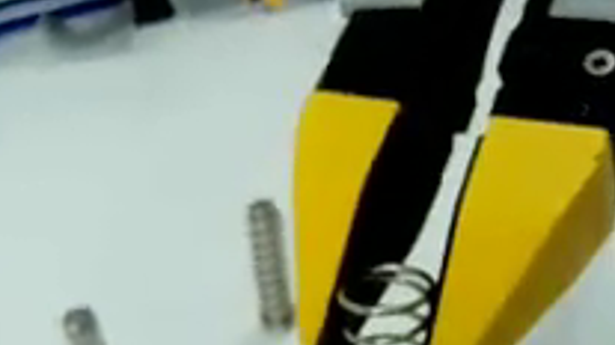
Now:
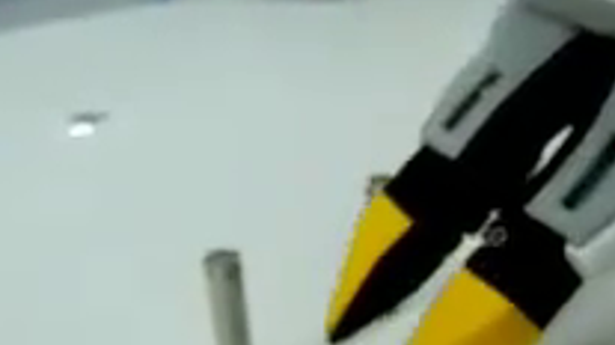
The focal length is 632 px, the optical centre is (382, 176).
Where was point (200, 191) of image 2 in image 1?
out of view
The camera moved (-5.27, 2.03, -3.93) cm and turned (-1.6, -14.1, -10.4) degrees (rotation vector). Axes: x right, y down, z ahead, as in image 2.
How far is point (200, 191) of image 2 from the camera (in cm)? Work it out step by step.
Same point in image 1: out of view, so can't triangulate
Depth by eye ~ 36.0 cm
